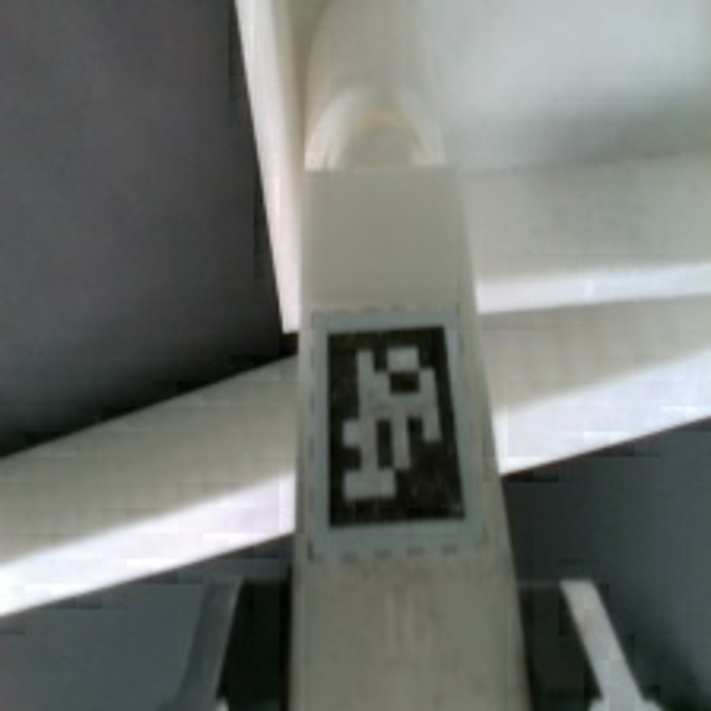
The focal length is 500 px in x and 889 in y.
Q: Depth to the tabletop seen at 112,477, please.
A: Approx. 0.188 metres.
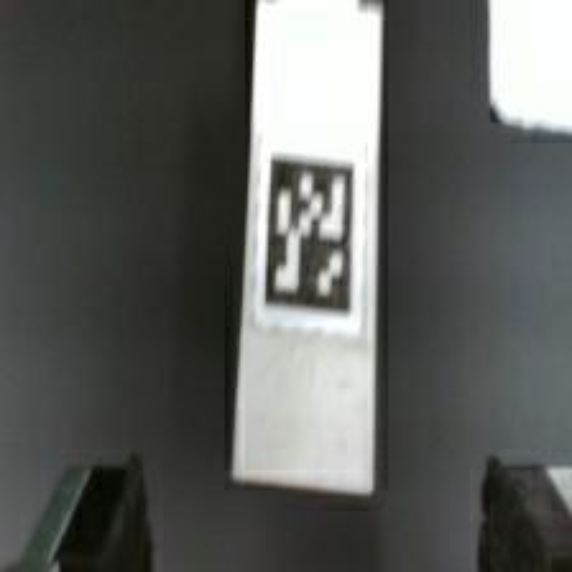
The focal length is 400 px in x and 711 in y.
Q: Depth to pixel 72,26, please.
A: Approx. 0.133 metres.
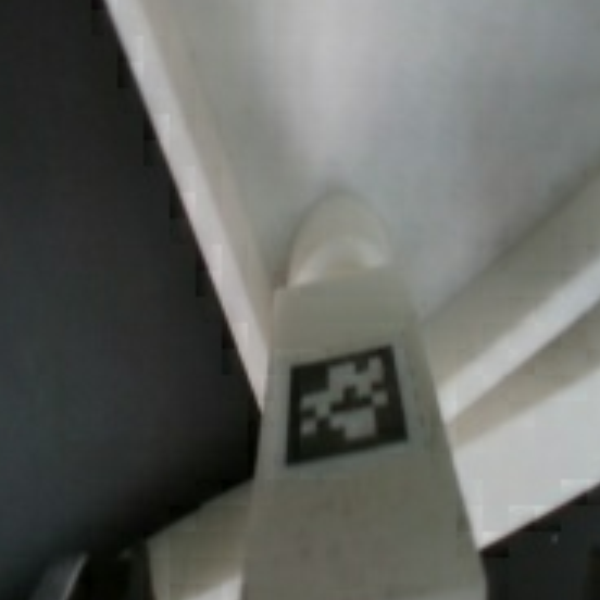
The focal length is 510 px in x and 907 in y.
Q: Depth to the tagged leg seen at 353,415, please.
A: Approx. 0.085 metres.
